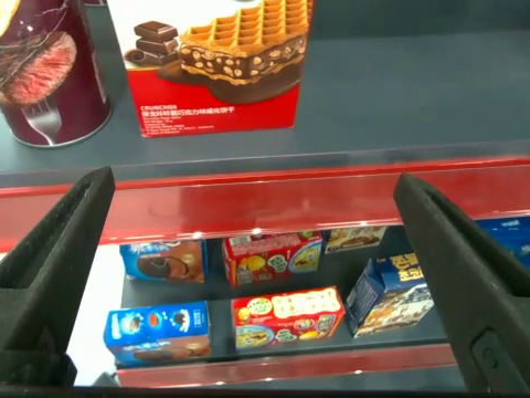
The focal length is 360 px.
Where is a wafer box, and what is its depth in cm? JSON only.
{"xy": [214, 51], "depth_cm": 18.3}
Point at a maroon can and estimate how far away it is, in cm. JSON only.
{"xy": [22, 38], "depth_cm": 17.4}
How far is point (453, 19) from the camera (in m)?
0.319
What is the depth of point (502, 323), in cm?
7.6
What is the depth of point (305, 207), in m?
0.217
